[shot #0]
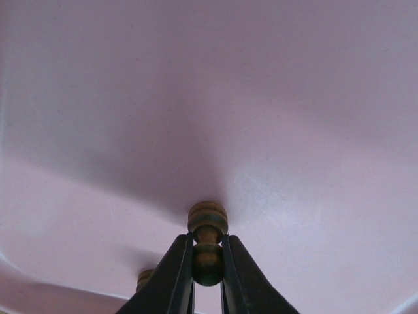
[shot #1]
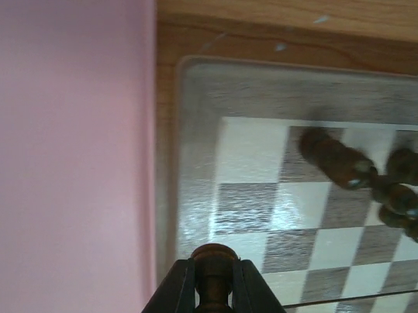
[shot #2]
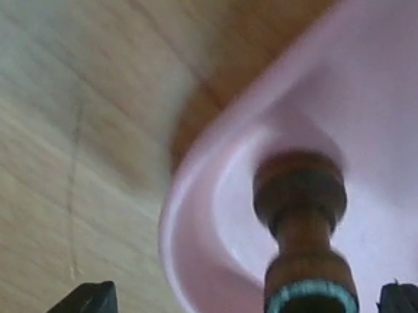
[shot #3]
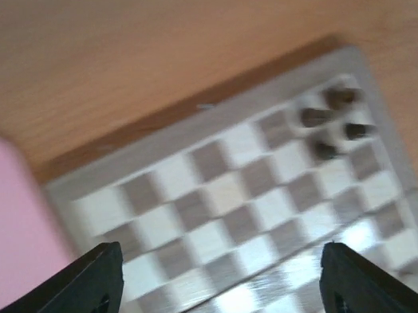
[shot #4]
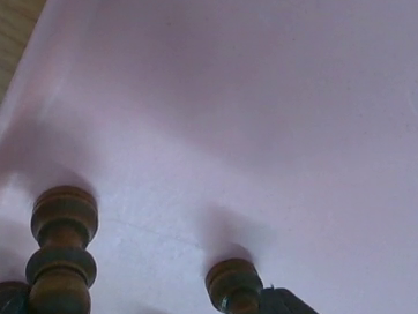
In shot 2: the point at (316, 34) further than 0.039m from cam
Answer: yes
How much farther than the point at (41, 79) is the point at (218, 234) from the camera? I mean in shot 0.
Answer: My estimate is 0.020m.
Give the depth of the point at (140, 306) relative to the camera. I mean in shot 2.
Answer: It's 0.131m away.
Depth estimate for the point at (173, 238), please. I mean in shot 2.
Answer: Estimated at 0.100m.
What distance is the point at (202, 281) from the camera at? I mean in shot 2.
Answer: Roughly 0.111m from the viewpoint.
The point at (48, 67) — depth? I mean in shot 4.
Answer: Depth: 0.097m.
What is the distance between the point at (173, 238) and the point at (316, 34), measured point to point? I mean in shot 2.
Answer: About 0.043m apart.
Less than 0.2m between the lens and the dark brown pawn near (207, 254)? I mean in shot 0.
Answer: yes
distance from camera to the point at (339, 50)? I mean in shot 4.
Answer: Looks like 0.113m.
